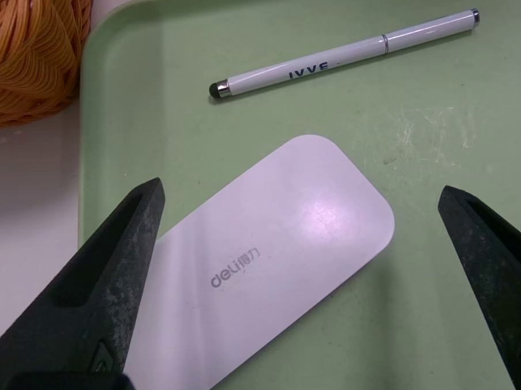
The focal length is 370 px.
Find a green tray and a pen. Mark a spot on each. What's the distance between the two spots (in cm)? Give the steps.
Green tray: pixel (495, 112), depth: about 17.7 cm
Pen: pixel (462, 21), depth: about 18.1 cm
Difference across the image: about 4.8 cm
Depth difference = 18.1 - 17.7 = 0.4 cm
Total distance = sqrt(difference across the image^2 + depth difference^2) = sqrt(4.8^2 + 0.4^2) = 4.8 cm
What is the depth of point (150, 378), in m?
0.147
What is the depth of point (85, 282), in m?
0.080
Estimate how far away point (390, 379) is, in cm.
15.9
